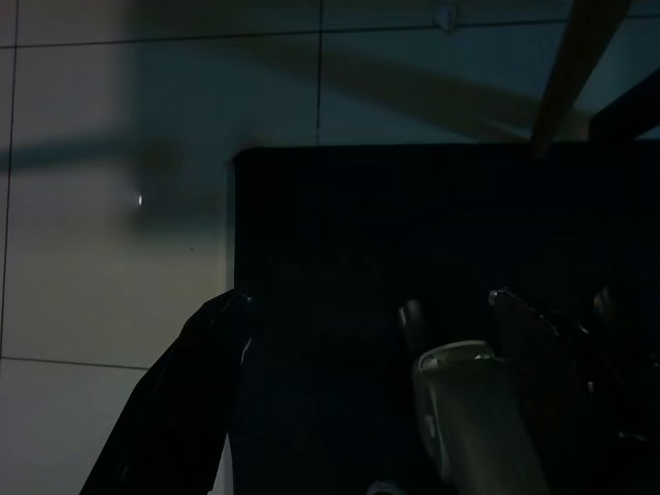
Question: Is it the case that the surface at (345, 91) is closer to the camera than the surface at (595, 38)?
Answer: no

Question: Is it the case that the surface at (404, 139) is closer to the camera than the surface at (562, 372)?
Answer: no

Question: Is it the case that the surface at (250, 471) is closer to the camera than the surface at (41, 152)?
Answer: yes

